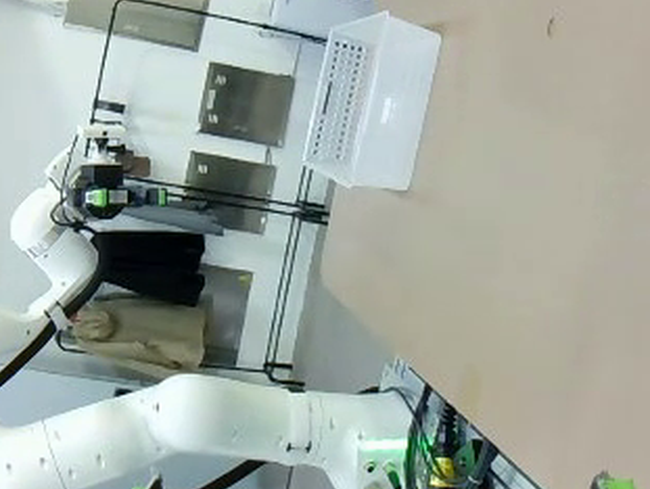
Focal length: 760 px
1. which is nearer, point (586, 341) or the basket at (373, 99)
point (586, 341)
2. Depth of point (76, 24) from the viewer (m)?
3.83 m
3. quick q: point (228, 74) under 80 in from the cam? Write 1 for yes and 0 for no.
0
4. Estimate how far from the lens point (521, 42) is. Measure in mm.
664 mm
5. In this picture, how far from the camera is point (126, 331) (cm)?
397 cm
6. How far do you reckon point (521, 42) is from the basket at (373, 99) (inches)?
9 in
